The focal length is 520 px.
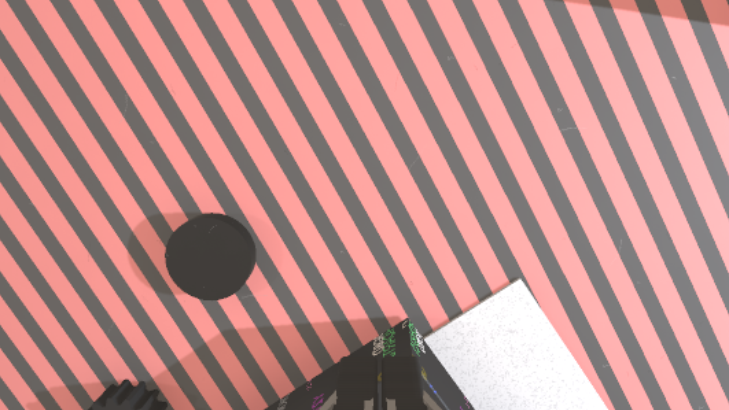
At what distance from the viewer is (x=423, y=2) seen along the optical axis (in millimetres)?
288

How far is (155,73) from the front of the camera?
30.1 centimetres

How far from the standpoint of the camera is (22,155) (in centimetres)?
31.3

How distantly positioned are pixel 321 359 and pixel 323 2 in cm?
21.8

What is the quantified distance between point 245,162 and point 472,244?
0.146 m

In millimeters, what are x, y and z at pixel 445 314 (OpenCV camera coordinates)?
(51, 69, 326)

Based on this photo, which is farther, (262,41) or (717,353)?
(717,353)

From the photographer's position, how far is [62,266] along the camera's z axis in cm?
32.7

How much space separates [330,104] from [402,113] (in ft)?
0.140

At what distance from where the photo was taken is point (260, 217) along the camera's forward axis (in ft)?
1.039

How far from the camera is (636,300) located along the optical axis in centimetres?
32.0

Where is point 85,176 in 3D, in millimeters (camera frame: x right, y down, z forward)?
(-168, -17, 315)

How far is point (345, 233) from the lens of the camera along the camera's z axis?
1.041ft

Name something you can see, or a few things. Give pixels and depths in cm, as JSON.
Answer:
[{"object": "cap", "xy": [210, 257], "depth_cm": 30.9}]

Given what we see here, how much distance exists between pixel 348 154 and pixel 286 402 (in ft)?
0.526

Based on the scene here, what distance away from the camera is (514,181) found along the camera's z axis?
30.8 centimetres
